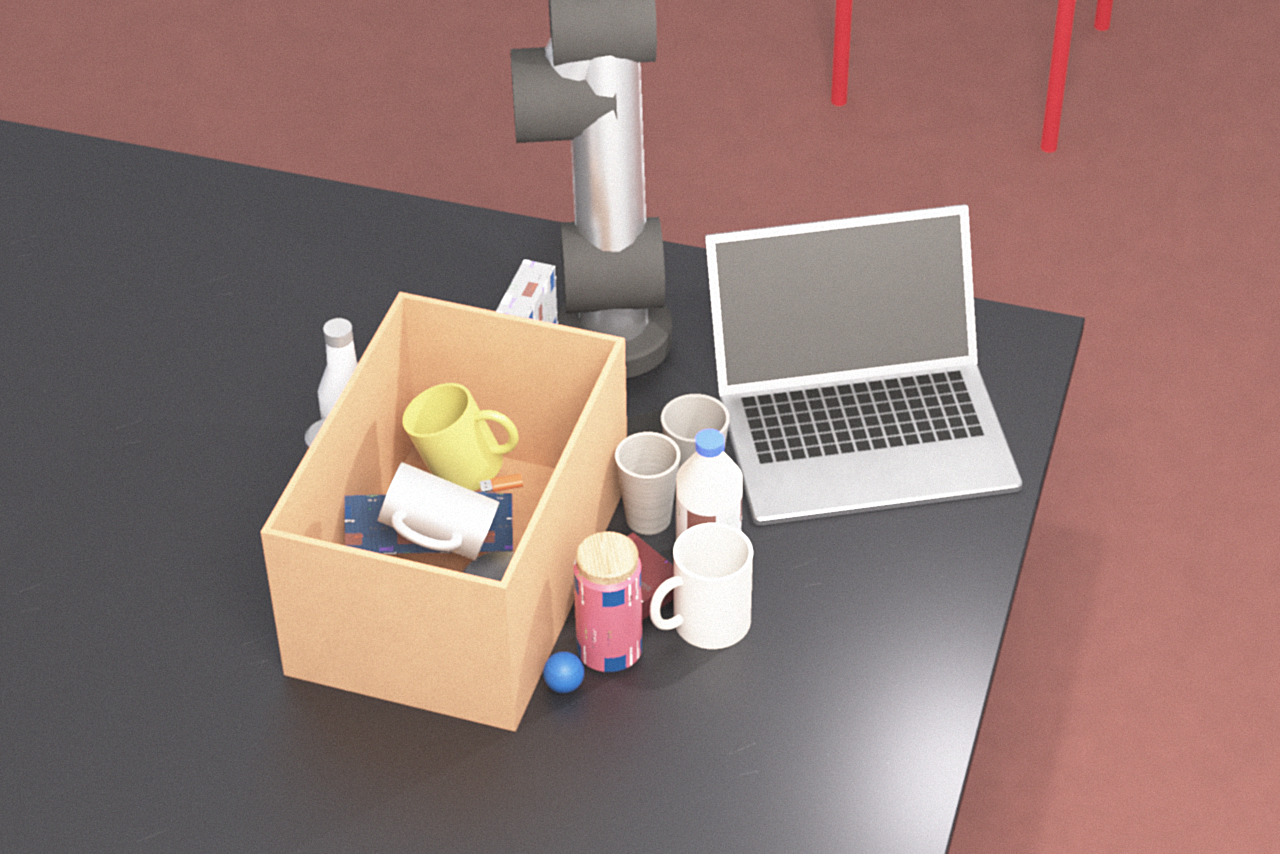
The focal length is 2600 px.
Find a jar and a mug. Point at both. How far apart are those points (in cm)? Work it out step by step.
Jar: pixel (608, 602), depth ≈ 266.8 cm
Mug: pixel (709, 586), depth ≈ 270.5 cm
Offset in the image plane ≈ 10.6 cm
Depth offset = 270.5 − 266.8 = 3.7 cm
Total distance = √(offset in the image plane² + depth offset²) = √(10.6² + 3.7²) = 11.2 cm
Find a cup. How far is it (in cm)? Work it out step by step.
Location: (648, 480)
Edge pixels: (648, 432), (648, 533)
Span in the image = 533 − 432 = 101 px
Physical span ≈ 11.3 cm
Distance = focal length × physical span ÷ span in the image = 2600 × 11.3 ÷ 101 = 290.9 cm
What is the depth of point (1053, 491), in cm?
389.2
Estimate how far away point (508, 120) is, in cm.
455.6
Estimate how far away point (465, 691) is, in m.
2.675
